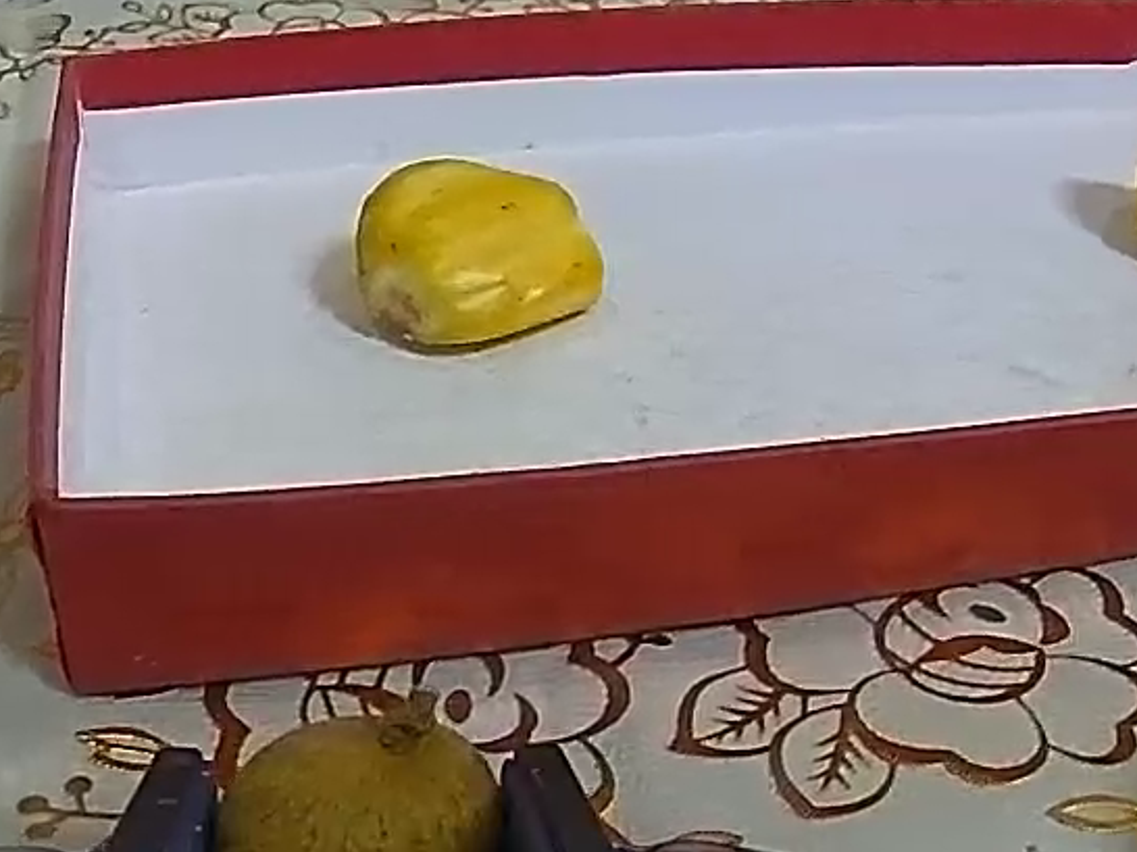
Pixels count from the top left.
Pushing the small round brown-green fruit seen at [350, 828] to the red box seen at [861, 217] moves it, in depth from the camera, farther
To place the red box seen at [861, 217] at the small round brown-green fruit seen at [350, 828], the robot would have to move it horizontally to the left in the image.
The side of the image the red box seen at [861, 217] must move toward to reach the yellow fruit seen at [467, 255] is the left.
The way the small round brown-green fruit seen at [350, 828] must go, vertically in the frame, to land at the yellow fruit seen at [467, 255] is up.
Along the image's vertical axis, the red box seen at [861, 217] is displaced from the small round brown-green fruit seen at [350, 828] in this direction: up.
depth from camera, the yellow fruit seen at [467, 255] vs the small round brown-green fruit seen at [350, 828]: farther
